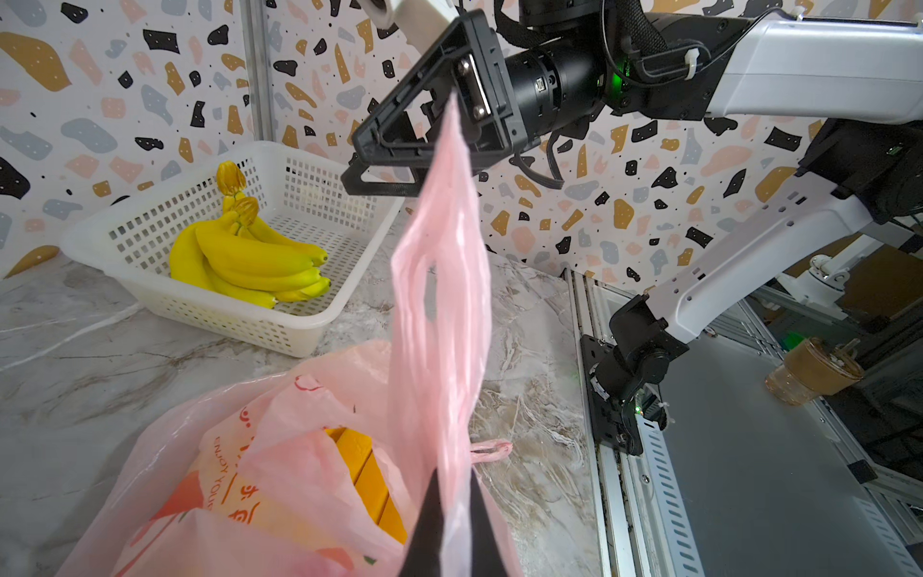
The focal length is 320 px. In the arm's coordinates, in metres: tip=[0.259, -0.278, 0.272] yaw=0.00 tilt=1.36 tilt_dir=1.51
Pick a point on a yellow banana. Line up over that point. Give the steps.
Yellow banana: pixel (187, 259)
Where the gripper would land: (456, 483)
Gap right in the picture ≈ -0.282 m
Gap up in the picture ≈ 0.288 m
Picture right, in the arm's axes = (cos(yaw), sin(yaw)) = (cos(0.00), sin(0.00)) = (1.000, 0.000)
Picture up, in the arm's axes = (-sin(yaw), cos(yaw)) = (0.000, 1.000)
Move = gap right · picture right + gap up · picture up = -0.282 · (1.000, 0.000) + 0.288 · (0.000, 1.000) = (-0.282, 0.288) m
New position = tip + move = (0.259, -0.278) + (-0.282, 0.288) = (-0.023, 0.010) m
Length of the move = √((-0.282)² + 0.288²) = 0.403 m
Lined up to begin with (within 0.02 m)? 0.403 ≥ 0.02, so no
